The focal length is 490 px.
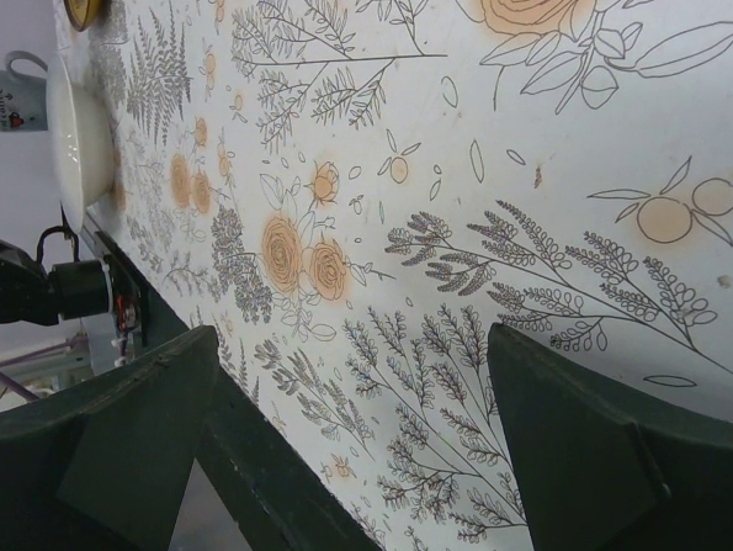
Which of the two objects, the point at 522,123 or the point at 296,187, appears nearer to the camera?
the point at 522,123

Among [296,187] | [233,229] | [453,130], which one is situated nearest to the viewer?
[453,130]

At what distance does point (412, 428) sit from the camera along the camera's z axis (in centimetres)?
19.1

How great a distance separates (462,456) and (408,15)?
154mm

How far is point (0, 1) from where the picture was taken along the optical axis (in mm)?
613

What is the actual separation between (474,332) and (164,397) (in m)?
0.097

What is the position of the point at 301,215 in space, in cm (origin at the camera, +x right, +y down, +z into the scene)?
(-3.1, -2.9, 23.0)

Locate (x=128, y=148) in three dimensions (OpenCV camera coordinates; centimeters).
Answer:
(-22.0, -11.7, 44.0)

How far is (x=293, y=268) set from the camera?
24.2 cm

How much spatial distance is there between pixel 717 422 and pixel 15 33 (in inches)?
33.23

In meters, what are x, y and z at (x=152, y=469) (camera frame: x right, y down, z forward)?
(-0.045, 0.041, 0.100)

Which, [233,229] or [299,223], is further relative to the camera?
[233,229]

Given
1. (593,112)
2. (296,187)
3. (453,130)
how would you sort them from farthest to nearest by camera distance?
(296,187), (453,130), (593,112)

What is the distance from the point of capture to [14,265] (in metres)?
0.451

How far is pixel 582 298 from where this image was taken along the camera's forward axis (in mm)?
130

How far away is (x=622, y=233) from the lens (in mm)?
120

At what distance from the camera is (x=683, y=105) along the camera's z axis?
4.17 inches

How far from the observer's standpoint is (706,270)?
107mm

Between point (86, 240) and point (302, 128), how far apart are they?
1.896 ft

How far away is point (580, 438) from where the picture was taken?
0.088 metres

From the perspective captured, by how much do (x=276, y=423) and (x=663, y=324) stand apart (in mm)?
223

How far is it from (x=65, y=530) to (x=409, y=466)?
5.69 inches

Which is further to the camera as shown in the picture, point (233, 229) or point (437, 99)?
point (233, 229)
